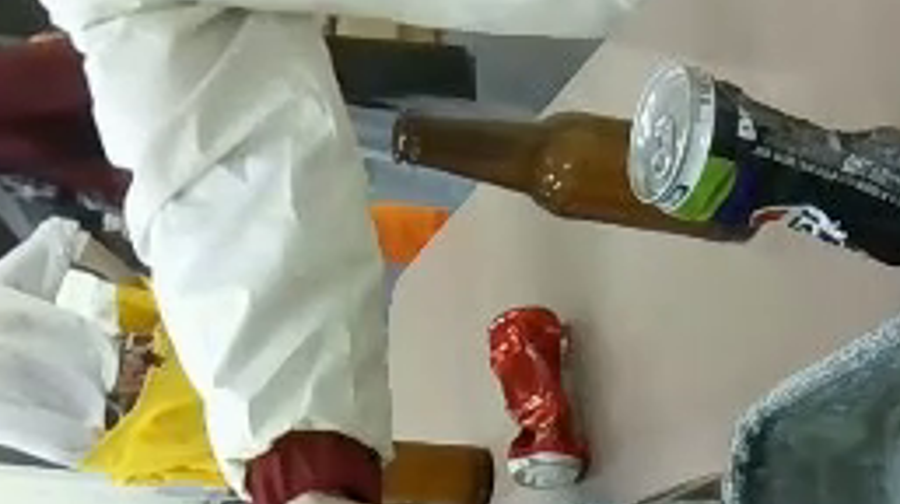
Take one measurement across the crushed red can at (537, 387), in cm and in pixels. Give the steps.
Actual size ≈ 12.1 cm
Edges: (525, 311), (553, 484)
Size in the image = √((553 - 525)² + (484 - 311)²) = 175 px
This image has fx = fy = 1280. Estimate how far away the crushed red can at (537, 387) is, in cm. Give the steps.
Depth = focal length · actual size / size in the image = 1280 · 12.1 / 175 = 88.5 cm
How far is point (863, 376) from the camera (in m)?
0.425
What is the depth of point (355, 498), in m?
0.711
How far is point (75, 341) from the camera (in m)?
2.636
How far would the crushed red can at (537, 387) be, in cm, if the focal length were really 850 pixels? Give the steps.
Depth = focal length · actual size / size in the image = 850 · 12.1 / 175 = 58.8 cm
